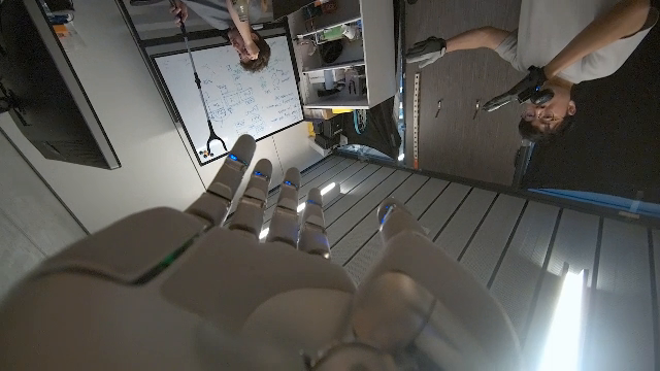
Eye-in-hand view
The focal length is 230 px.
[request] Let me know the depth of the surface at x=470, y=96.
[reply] Approximately 189.3 cm.
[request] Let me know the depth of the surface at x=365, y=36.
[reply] Approximately 181.5 cm.
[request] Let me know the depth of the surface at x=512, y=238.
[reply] Approximately 165.8 cm.
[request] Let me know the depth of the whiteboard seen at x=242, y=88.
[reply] Approximately 201.8 cm.
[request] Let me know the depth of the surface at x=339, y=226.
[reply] Approximately 206.0 cm.
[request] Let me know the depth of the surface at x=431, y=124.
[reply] Approximately 221.7 cm.
